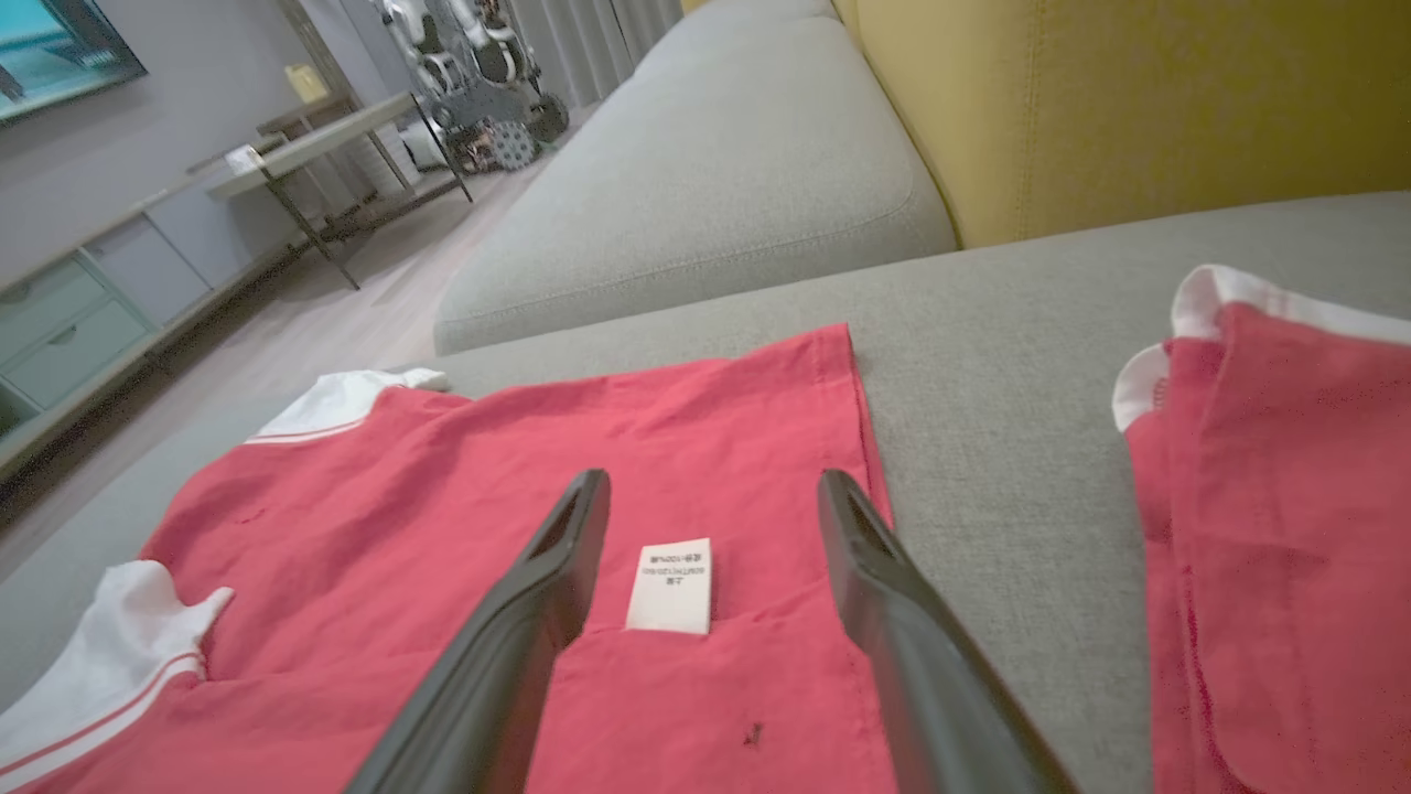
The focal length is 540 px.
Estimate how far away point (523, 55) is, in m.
2.506
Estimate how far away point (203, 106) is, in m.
2.229
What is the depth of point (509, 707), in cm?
6.5
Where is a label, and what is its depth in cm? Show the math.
Position in the image: (670, 583)
Opposite edges: (667, 630), (672, 542)
Span in pixels = sqrt((672 - 667)**2 + (630 - 542)**2) = 88 px
Physical span ~ 2.9 cm
Depth = focal length * physical span / span in pixels = 540 * 2.9 / 88 = 17.8 cm
